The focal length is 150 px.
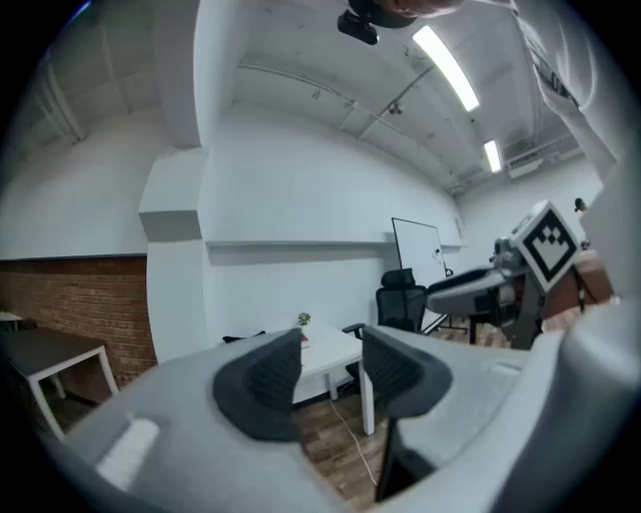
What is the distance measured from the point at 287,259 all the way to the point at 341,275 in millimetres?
513

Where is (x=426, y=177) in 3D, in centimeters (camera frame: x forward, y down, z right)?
(249.3, -154.1, 203.9)

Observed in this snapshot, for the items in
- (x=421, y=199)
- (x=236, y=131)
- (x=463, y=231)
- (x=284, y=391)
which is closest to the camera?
(x=284, y=391)

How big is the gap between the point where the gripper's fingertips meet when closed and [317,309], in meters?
1.20

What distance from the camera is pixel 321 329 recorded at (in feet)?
3.62

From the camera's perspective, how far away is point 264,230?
1.01m

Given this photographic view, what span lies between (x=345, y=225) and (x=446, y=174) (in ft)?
9.70

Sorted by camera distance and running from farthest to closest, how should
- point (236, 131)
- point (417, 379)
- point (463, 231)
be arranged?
point (463, 231) > point (236, 131) > point (417, 379)

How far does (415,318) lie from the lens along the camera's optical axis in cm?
105.7

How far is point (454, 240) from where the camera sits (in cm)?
254.7

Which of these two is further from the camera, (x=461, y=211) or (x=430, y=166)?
(x=461, y=211)

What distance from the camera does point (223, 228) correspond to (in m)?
0.89

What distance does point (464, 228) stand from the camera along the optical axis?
3.08 meters

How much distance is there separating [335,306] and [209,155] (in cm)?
152.3

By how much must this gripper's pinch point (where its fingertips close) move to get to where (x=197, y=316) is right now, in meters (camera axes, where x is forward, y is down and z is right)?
(0.598, 0.312, -0.758)

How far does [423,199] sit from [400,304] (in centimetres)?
194.1

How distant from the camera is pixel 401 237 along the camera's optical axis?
4.706ft

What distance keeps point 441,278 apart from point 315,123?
98.69 inches

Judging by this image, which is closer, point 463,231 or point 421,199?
point 421,199

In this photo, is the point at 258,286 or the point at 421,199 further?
the point at 421,199

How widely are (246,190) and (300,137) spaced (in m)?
0.86

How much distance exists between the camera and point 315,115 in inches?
54.96

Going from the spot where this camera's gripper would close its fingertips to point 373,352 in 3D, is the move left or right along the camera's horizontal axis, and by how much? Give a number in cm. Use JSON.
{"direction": "right", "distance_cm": 2.0}

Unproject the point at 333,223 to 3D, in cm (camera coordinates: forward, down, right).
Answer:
(127.3, -26.5, 7.7)

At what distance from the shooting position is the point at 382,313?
1.30m

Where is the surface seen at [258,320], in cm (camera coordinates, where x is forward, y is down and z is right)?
(102.0, 48.6, -48.3)

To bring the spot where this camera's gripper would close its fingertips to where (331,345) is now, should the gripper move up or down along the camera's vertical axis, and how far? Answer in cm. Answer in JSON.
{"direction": "down", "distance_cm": 47.6}
